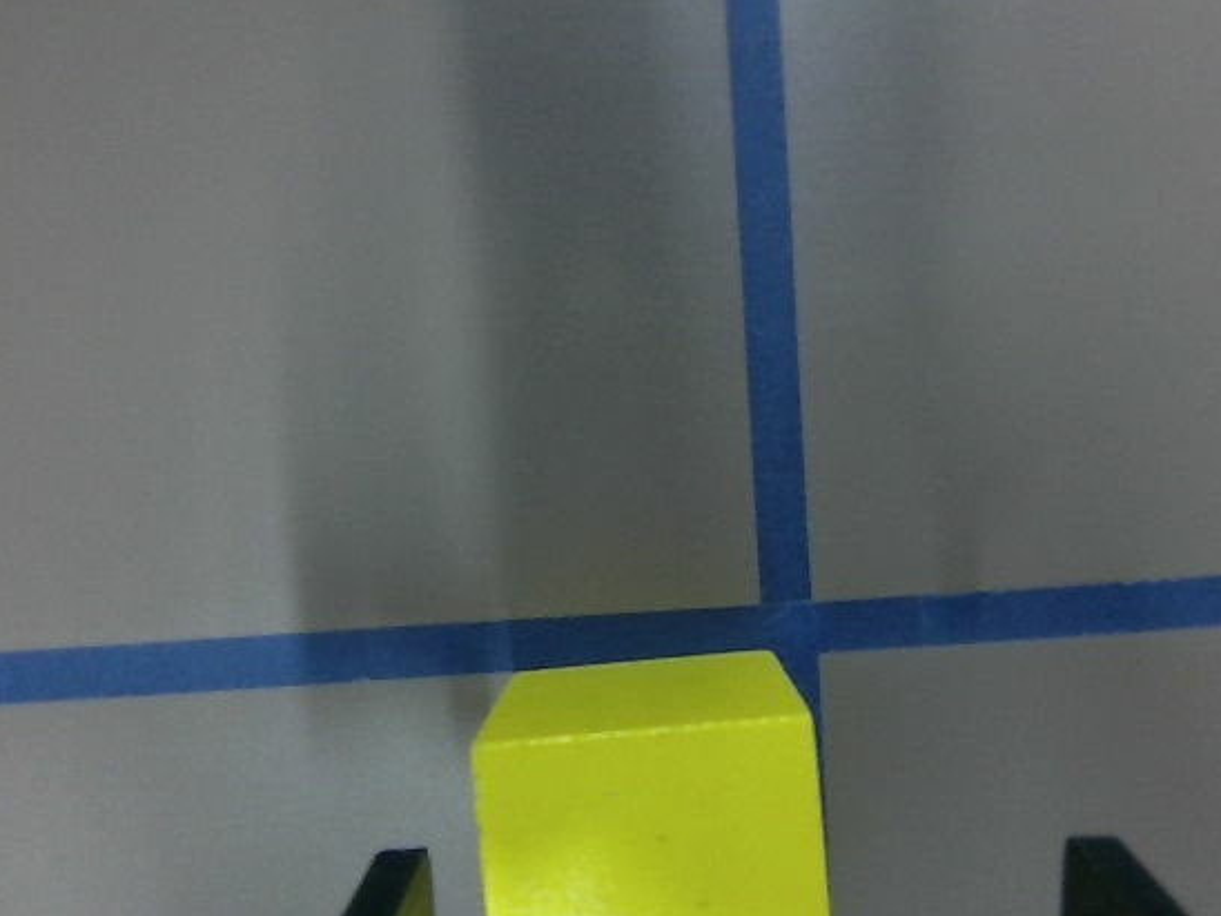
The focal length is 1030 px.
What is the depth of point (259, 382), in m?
0.193
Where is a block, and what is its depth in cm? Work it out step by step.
Location: (651, 814)
Edges: (481, 865), (821, 836)
Size in the image = √((821 − 481)² + (865 − 836)²) = 341 px
Actual size ≈ 4.9 cm
Depth = focal length × actual size / size in the image = 1030 × 4.9 / 341 = 14.8 cm
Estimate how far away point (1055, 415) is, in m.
0.196
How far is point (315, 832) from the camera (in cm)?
19.8
